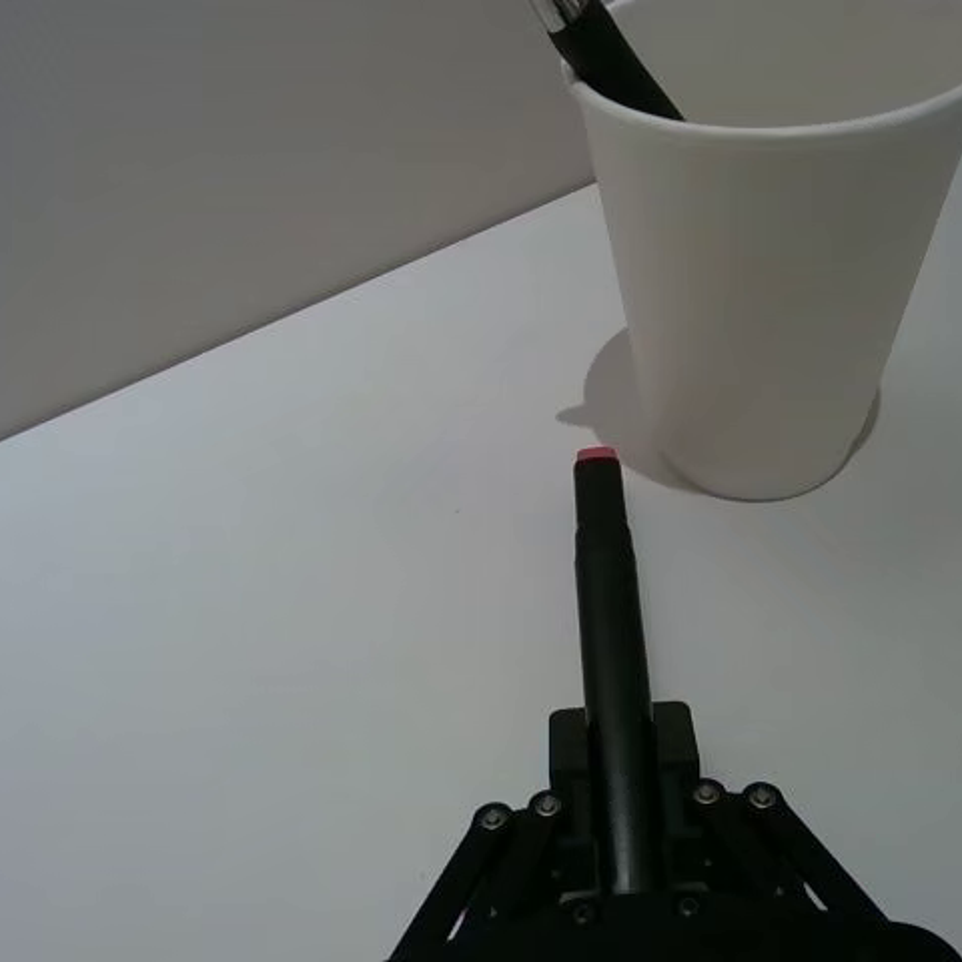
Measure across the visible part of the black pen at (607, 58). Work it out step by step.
Real size ≈ 1.1 cm
Opposite edges: (580, 78), (628, 44)
Apparent size = √((628 − 580)² + (78 − 44)²) = 59 px
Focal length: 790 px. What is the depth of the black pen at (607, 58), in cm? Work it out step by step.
Depth = focal length × real size ÷ apparent size = 790 × 1.1 ÷ 59 = 14.7 cm
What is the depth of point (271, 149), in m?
0.285
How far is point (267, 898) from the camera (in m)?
0.170
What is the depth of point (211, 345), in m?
0.314
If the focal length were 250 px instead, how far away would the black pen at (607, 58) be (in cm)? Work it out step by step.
Depth = focal length × real size ÷ apparent size = 250 × 1.1 ÷ 59 = 4.7 cm
